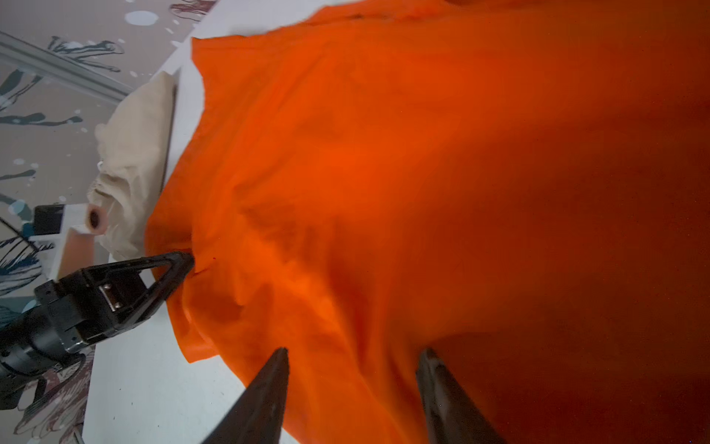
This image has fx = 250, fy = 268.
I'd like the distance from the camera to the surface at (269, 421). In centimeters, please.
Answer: 7.6
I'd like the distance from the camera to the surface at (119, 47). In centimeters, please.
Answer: 51.8
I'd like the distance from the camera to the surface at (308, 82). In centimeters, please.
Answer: 19.4
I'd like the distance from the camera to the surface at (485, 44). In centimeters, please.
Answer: 11.5
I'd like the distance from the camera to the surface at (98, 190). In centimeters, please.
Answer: 50.5
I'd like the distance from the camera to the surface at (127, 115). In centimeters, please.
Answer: 42.0
